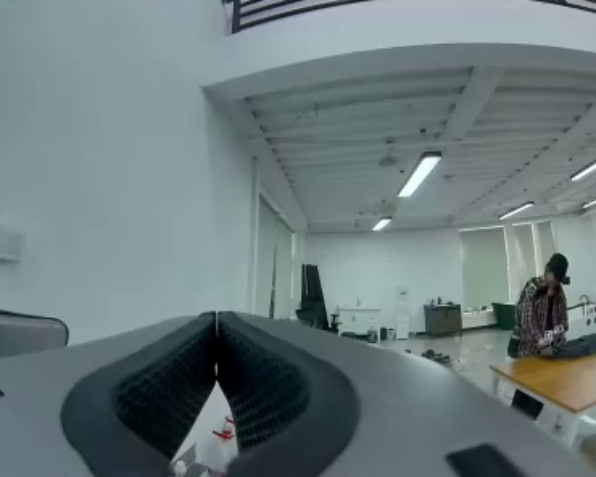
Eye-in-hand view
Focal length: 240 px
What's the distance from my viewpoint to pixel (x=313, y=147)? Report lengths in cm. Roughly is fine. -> 261
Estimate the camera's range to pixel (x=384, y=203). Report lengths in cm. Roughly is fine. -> 467
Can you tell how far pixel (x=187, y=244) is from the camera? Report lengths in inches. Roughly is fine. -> 46
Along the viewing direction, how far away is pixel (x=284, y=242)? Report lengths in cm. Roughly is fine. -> 483
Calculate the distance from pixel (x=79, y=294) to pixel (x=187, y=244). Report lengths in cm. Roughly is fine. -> 65
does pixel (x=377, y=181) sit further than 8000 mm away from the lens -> no
